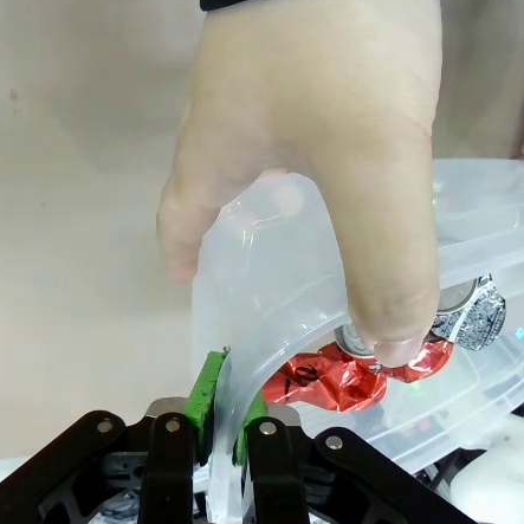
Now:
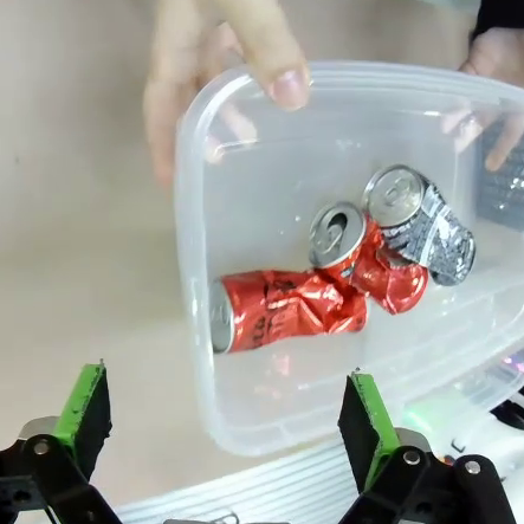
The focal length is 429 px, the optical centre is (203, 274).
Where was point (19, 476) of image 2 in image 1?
on the gripper
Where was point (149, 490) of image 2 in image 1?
hidden
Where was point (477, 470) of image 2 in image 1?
on the gripper
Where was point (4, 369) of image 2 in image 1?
out of view
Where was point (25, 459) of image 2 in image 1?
on the gripper
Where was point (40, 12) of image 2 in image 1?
out of view
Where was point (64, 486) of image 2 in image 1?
on the gripper
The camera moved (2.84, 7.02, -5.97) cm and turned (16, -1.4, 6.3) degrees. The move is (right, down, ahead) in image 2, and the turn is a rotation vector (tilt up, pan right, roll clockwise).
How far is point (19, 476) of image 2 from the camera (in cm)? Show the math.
In image 1: it moves with the camera, so can't triangulate
Depth by eye ≈ 9.5 cm
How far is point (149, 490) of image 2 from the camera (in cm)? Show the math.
In image 1: hidden, so can't triangulate
Depth by eye ≈ 50.2 cm
